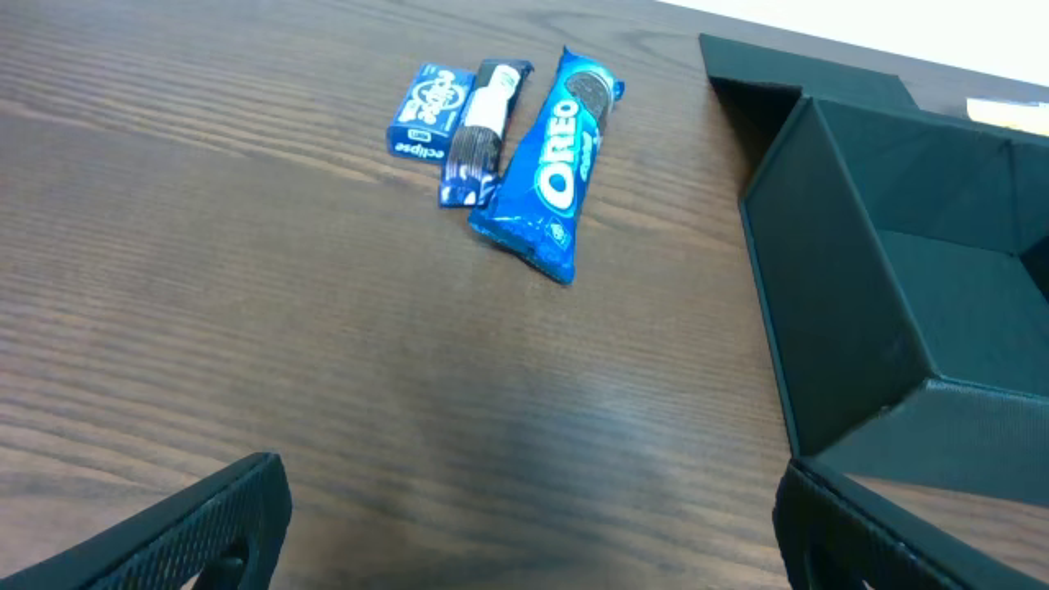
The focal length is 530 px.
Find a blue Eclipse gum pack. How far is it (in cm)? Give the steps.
Position in the image: (423, 123)
Edges: (402, 103), (458, 123)
Apparent size = √((458 − 402)² + (123 − 103)²) = 59 px
Actual size ≈ 3.6 cm
Distance = focal length × actual size ÷ apparent size = 530 × 3.6 ÷ 59 = 32.3 cm
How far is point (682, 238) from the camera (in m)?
0.318
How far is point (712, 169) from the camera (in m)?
0.366
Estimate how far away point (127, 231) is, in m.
0.258
